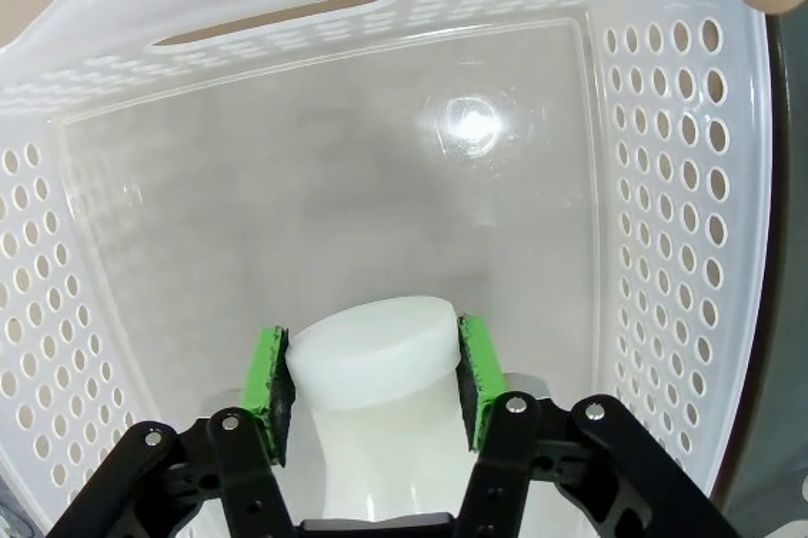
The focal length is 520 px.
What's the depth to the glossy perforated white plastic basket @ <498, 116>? 6.3 inches
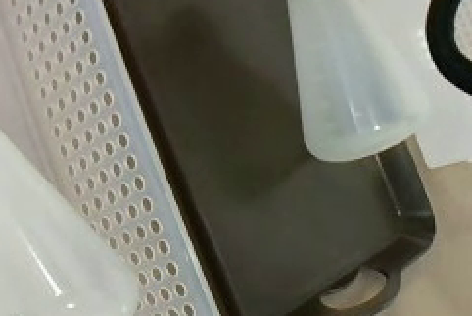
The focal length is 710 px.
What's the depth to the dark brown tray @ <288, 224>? 21.2 inches
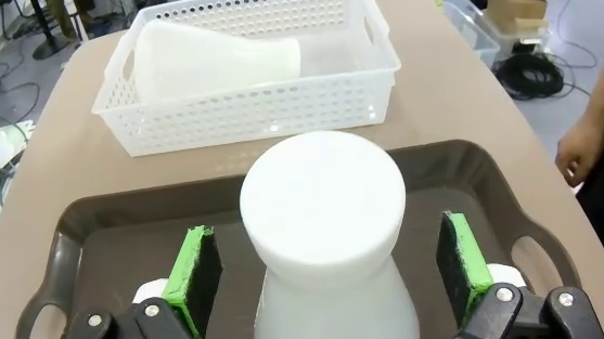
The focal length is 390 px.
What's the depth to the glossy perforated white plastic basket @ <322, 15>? 19.5 inches
